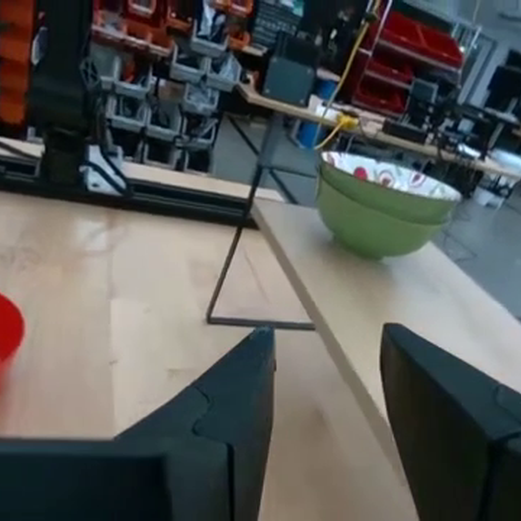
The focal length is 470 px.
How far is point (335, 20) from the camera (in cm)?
331.4
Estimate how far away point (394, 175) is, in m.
0.422
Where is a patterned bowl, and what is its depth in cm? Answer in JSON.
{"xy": [394, 197], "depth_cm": 32.5}
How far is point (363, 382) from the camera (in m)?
0.254
